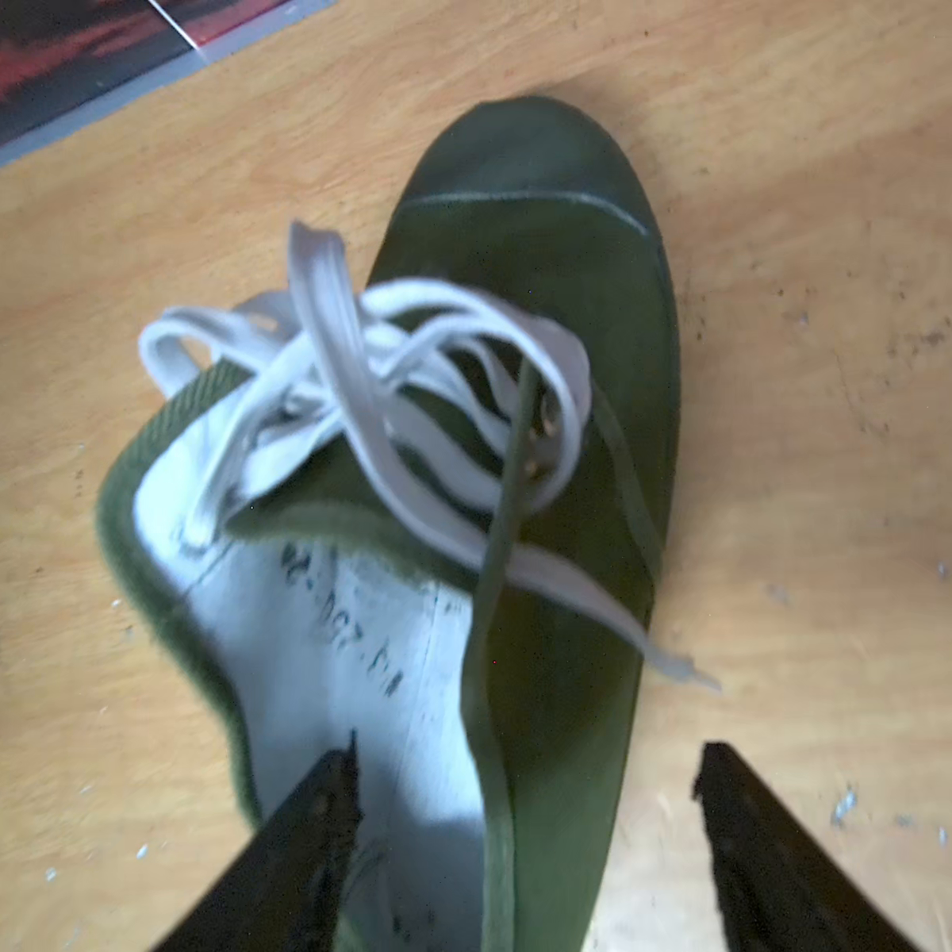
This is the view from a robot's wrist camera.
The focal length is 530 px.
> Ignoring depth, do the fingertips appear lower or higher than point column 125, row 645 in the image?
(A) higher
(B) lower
(B)
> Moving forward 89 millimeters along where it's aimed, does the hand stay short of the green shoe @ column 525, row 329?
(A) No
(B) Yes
(A)
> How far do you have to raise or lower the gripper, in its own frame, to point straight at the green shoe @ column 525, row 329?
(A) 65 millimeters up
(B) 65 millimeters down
(A)
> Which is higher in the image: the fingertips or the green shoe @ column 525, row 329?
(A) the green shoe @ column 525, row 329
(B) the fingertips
(A)
